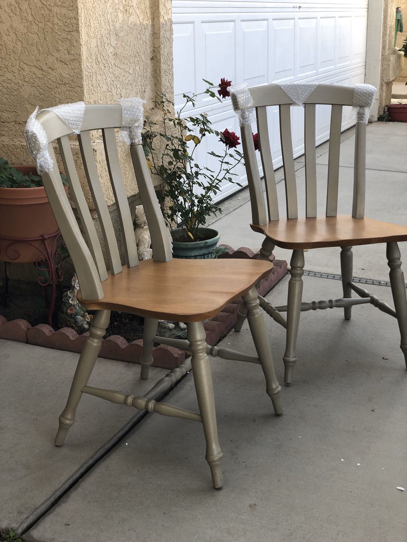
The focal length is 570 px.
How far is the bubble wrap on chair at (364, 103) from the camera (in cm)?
210.5
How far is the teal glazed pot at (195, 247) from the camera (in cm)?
269.3
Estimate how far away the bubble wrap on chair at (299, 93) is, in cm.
213.5
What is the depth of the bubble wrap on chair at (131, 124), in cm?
180.0
